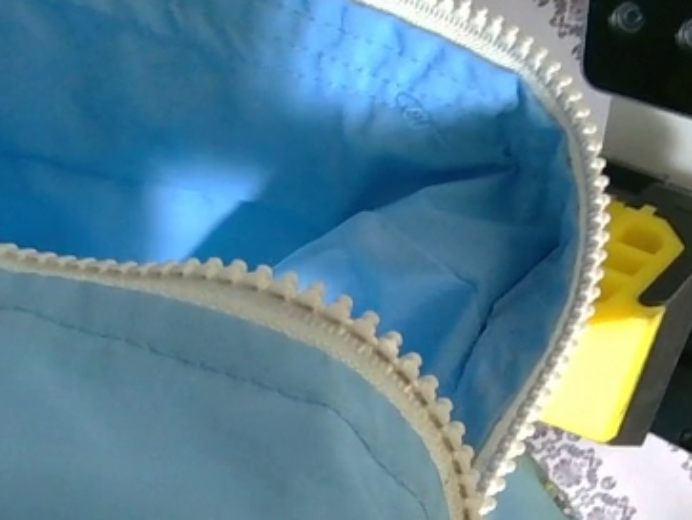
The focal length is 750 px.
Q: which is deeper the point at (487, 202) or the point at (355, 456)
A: The point at (487, 202)
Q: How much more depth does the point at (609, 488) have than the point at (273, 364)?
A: 62.1 centimetres
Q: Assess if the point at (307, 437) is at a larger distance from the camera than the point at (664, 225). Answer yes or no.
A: No
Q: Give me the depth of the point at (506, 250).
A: 16.0 centimetres
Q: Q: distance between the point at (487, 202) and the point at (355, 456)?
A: 10.1 centimetres
